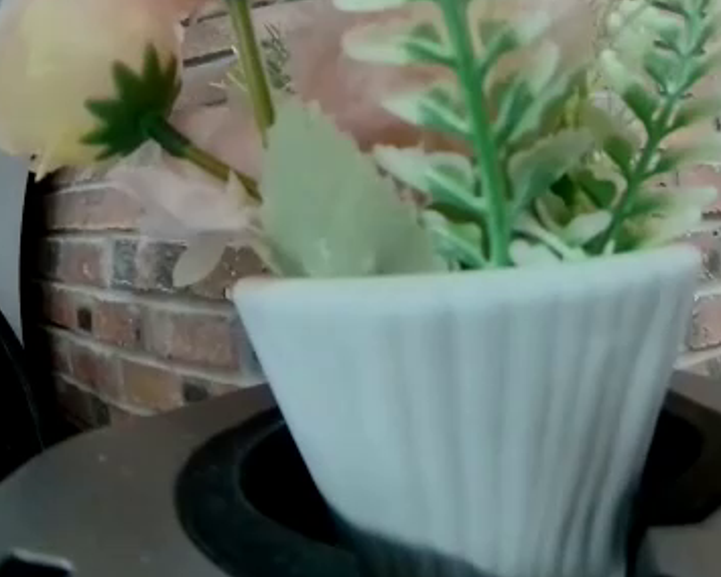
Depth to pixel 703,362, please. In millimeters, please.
Roughly 160 millimetres.
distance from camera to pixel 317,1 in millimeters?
Roughly 224 millimetres.
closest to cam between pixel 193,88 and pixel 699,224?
Pixel 699,224.
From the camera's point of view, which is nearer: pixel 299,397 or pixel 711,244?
Pixel 299,397.
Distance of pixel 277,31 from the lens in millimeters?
Roughly 240 millimetres.
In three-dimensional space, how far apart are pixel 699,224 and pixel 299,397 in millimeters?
Roughly 300 millimetres.
